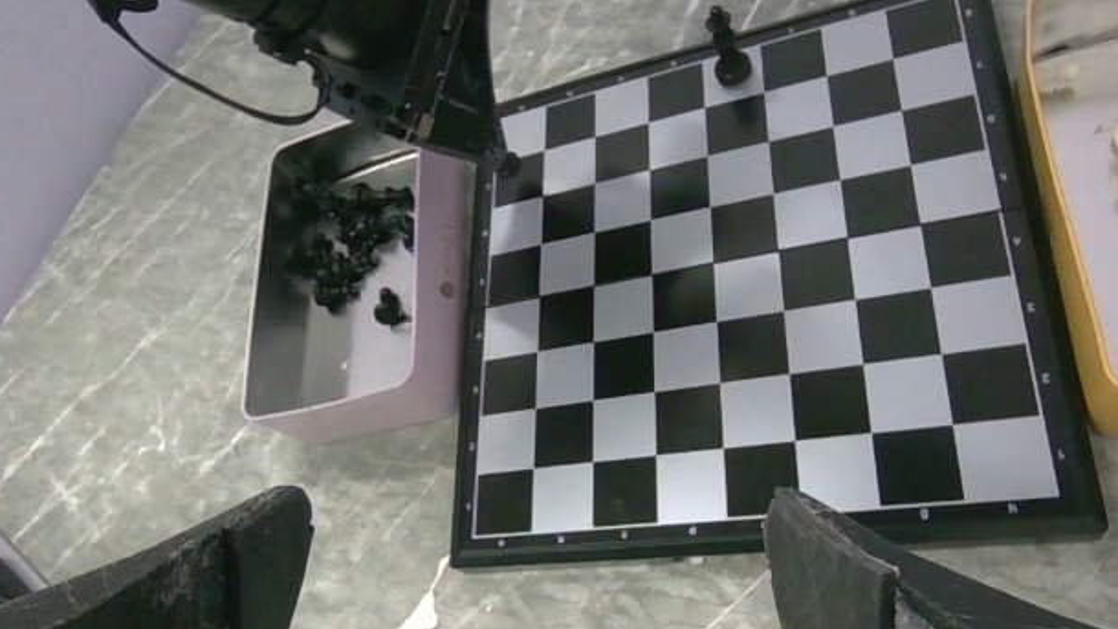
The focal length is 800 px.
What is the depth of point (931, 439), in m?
0.33
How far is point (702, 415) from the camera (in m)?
0.37
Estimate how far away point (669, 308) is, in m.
0.39
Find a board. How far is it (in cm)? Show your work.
Location: (770, 320)
Edges: (471, 291), (1038, 252)
Size in the image = √((1038 − 471)² + (291 − 252)²) = 568 px
True size ≈ 27.7 cm
Distance from the camera = focal length × true size ÷ size in the image = 800 × 27.7 ÷ 568 = 39.0 cm
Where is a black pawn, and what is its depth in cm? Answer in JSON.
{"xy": [732, 70], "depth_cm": 41.9}
